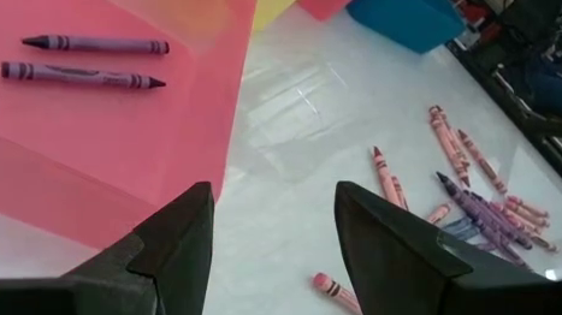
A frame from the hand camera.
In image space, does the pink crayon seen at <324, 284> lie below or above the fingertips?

Below.

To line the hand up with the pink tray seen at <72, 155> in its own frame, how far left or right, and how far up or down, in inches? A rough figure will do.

4 in left, then 1 in down.

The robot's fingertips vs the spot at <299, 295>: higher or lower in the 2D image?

Higher.

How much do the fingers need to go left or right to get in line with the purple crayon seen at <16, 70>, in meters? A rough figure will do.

0.13 m left.

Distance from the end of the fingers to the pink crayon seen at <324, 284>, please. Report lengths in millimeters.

~159 mm.

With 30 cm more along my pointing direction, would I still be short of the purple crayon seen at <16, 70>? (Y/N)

N.

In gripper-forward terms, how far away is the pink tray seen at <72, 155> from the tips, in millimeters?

~92 mm.

